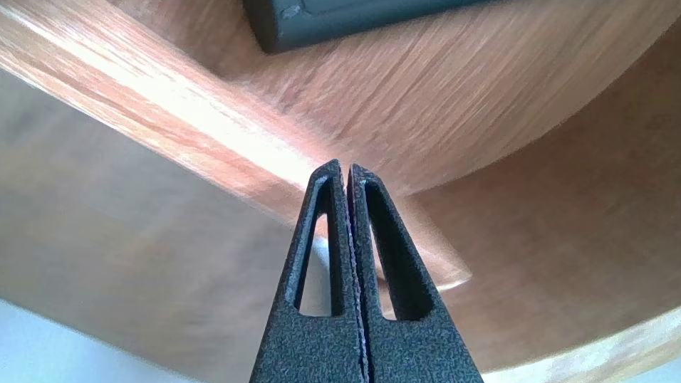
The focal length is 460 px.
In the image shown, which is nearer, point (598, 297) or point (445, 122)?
point (598, 297)

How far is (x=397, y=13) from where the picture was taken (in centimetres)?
16.4

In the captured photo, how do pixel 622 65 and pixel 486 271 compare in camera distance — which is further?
pixel 622 65

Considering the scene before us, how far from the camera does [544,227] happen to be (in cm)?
17.4

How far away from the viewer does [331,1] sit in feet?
0.50

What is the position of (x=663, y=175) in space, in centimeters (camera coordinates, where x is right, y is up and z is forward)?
(11.1, 0.6, 16.7)

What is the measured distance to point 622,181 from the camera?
0.17m

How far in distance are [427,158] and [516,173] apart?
40mm

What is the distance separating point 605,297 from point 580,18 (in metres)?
0.13

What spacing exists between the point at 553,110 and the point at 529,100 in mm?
15

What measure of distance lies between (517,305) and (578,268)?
0.02 meters

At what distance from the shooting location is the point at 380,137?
214mm

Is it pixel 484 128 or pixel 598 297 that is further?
pixel 484 128

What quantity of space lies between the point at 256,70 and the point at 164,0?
0.04 metres

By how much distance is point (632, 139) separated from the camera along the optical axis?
0.650 feet

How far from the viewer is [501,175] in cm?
22.1

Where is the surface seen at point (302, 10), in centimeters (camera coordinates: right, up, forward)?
(-1.3, 5.9, 15.1)

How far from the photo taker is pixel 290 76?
0.19m

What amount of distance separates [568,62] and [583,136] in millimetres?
35

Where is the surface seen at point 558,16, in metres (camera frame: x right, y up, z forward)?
(0.094, 0.076, 0.206)

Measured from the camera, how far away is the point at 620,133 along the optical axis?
0.669 ft
